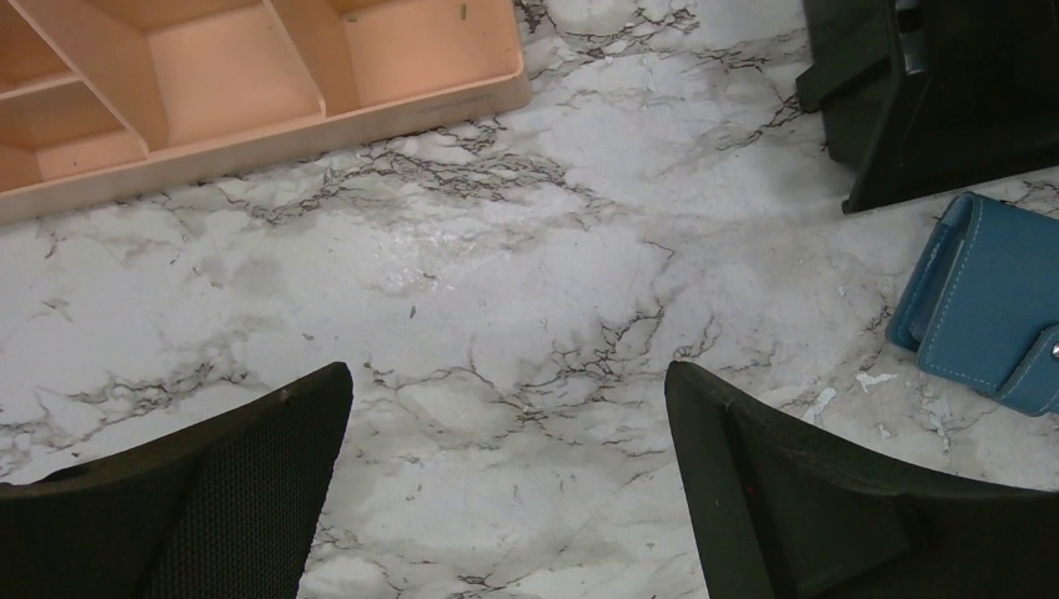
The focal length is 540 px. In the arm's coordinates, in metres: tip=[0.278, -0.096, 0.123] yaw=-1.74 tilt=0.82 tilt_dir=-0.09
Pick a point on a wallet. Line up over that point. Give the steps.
Wallet: pixel (975, 317)
Going straight down, the gripper lands at: (535, 330)
Offset right in the image ~ 0.186 m
Offset up in the image ~ 0.009 m
Image right, in the arm's axes = (cos(yaw), sin(yaw)) = (cos(-1.74), sin(-1.74)) = (-0.168, -0.986)
Image up, in the arm's axes = (-sin(yaw), cos(yaw)) = (0.986, -0.168)
Move = offset right * image right + offset up * image up = 0.186 * (-0.168, -0.986) + 0.009 * (0.986, -0.168) = (-0.022, -0.185) m
Goal = tip + move = (0.278, -0.096) + (-0.022, -0.185) = (0.256, -0.281) m
Length of the move = sqrt((-0.022)**2 + (-0.185)**2) = 0.186 m
Lined up to begin with (within 0.02 m)? 0.186 >= 0.02, so no
